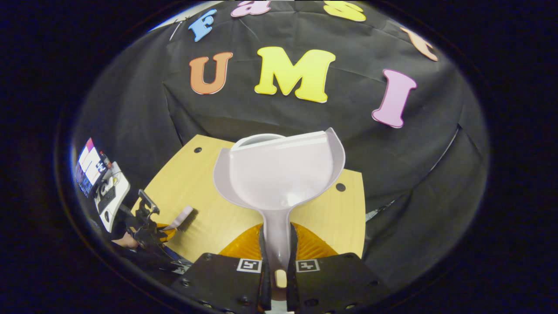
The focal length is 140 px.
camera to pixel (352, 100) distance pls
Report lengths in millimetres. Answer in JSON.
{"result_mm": 495}

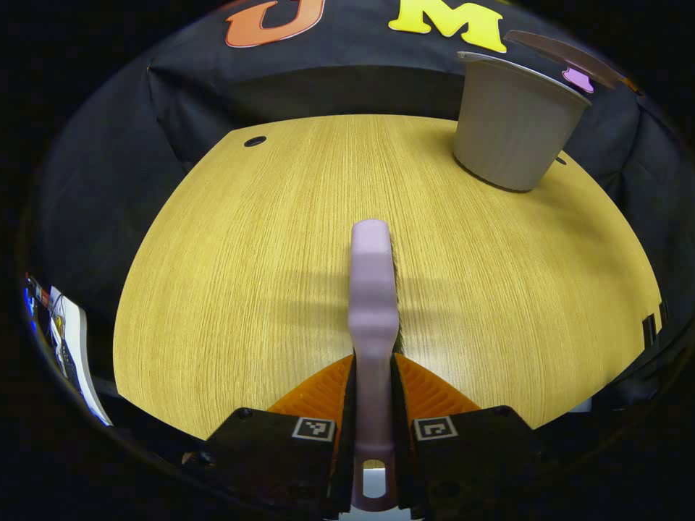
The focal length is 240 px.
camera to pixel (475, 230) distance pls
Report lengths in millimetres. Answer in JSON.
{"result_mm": 224}

